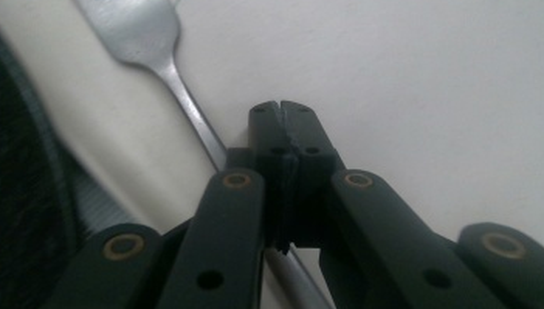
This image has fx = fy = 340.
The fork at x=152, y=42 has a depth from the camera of 10.2 cm.
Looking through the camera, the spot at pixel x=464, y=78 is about 12.1 cm away.
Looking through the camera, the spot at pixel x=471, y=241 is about 6.5 cm away.
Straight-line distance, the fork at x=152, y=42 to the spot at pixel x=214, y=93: 2.4 cm.
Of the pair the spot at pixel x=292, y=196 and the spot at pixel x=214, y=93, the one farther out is the spot at pixel x=214, y=93.
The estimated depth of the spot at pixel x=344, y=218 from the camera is 7.3 cm.
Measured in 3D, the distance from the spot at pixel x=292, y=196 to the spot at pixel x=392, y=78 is 5.9 cm.
